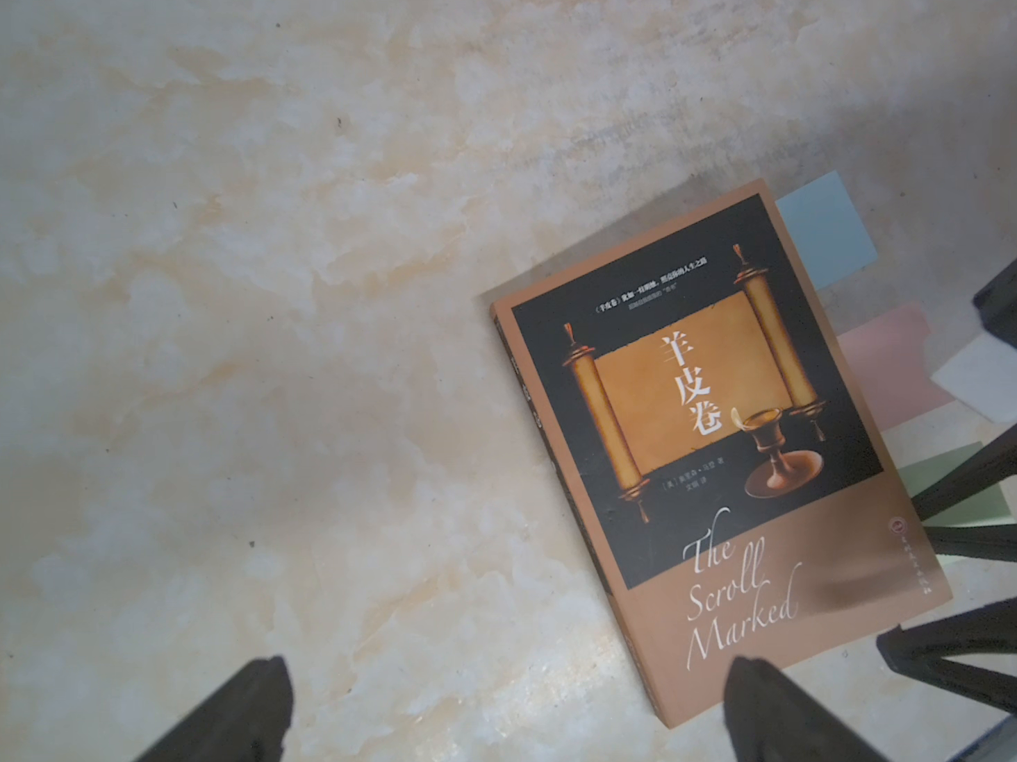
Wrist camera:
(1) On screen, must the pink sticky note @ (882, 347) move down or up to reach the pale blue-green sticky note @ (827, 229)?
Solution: up
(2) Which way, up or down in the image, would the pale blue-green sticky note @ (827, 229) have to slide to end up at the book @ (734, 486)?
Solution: down
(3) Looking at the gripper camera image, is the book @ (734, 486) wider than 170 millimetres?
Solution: no
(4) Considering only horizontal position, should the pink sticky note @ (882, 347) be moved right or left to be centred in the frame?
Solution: left
